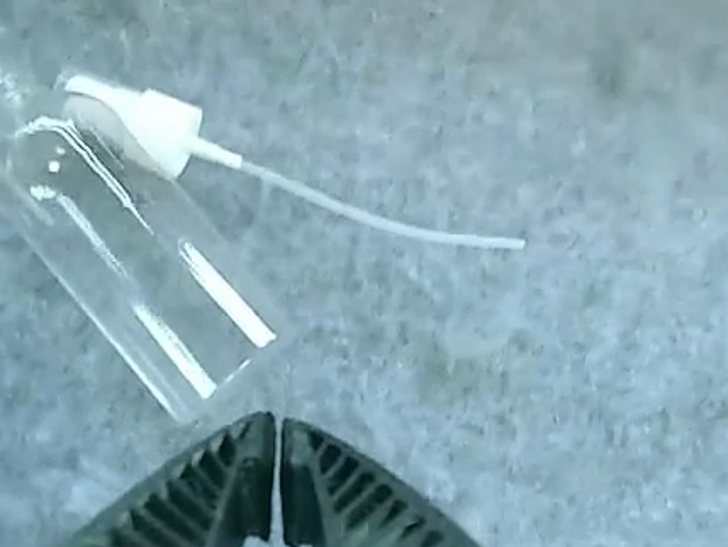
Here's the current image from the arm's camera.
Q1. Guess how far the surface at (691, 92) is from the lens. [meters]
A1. Roughly 0.320 m from the viewpoint.

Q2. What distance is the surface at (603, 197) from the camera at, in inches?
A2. The surface at (603, 197) sits about 11.4 in away.

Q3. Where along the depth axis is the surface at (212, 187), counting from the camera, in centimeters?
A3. 24.3 cm.

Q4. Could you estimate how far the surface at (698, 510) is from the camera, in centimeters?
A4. The camera is 26.0 cm from the surface at (698, 510).

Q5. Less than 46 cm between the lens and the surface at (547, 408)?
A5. yes

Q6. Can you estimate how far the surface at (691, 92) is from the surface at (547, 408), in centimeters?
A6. Around 15.3 cm, point to point.

